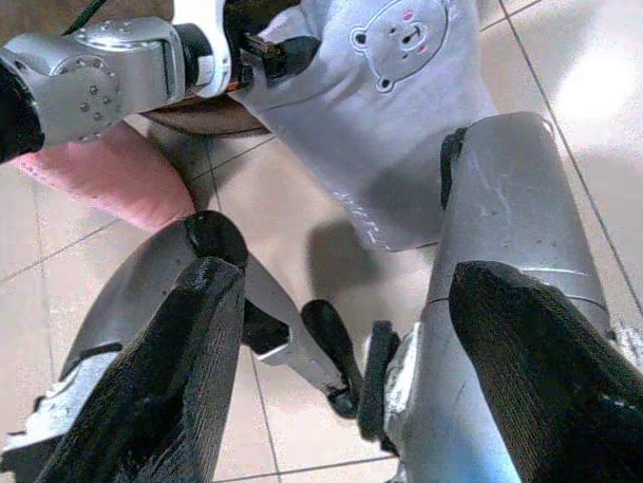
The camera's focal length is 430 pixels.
Q: Is the surface at column 151, row 20 nearer to the camera than the surface at column 495, row 39, or the other way round?
A: The surface at column 151, row 20.
Q: Is the surface at column 598, row 114 nearer to the camera than the surface at column 589, row 284, or the other way round?
A: The surface at column 589, row 284.
Q: Is the surface at column 569, row 208 nearer to the camera than the surface at column 323, row 274, or the other way round?
A: The surface at column 569, row 208.
Q: I'd like the distance from the camera to the surface at column 588, row 330.
A: It's 70mm away.
Q: What's the straight distance from the surface at column 569, row 208 over to the surface at column 598, row 114?
A: The distance is about 480mm.
